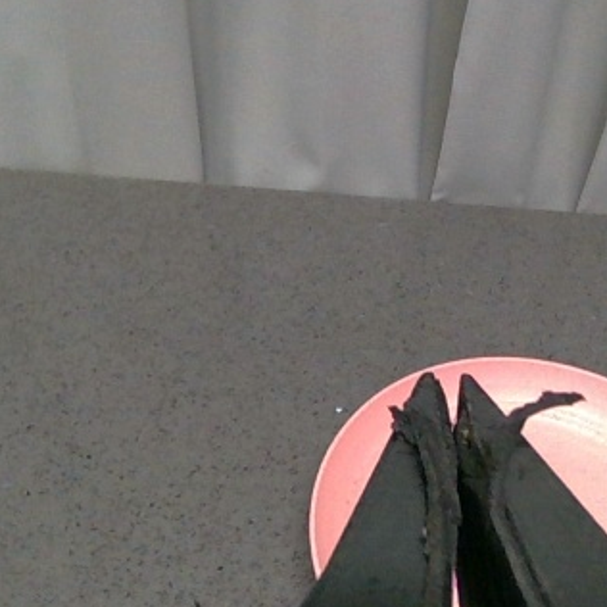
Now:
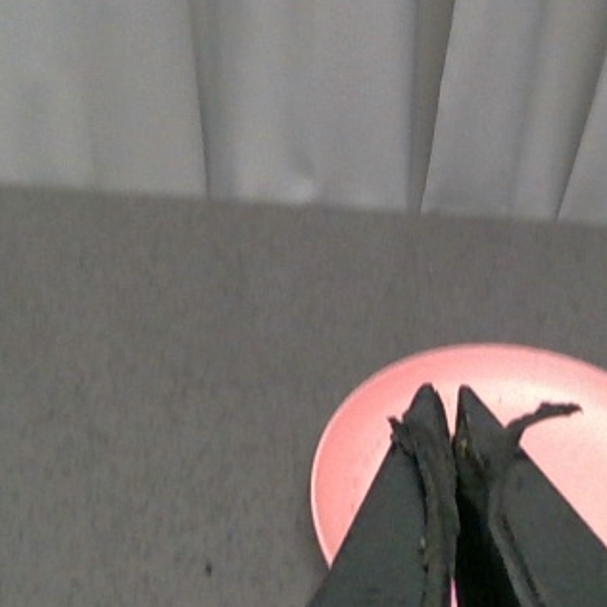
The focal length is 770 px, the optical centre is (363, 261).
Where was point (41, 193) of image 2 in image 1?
[26, 177]
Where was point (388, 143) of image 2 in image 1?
[397, 127]
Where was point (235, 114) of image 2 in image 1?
[233, 95]
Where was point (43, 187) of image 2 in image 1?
[29, 171]
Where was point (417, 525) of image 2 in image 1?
on the gripper
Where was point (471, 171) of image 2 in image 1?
[485, 159]
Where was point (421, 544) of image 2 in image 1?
on the gripper
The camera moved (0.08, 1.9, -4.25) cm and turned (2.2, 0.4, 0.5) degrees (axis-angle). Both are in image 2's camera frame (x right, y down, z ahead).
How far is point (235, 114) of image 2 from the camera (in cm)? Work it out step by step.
Same point in image 1: (233, 95)
Lens distortion: small
Corrected for the turn = (233, 95) rotated by (-2.2, -0.4, -0.5) degrees = (227, 127)
Shift in y = 127 - 114 = 13 px
Pixels from centre = 127 - 261 = -134 px
Depth = (focal length × move down - pixels from centre × move ahead) / shift = (770 × 1.9 - (-134) × (-4.25)) / 13 = (1463 - 569.5) / 13 = 893.5 / 13 = 68.7 cm
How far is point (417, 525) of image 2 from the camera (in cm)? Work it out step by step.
Same point in image 1: it moves with the camera, so can't triangulate
Depth by eye ≈ 7.3 cm
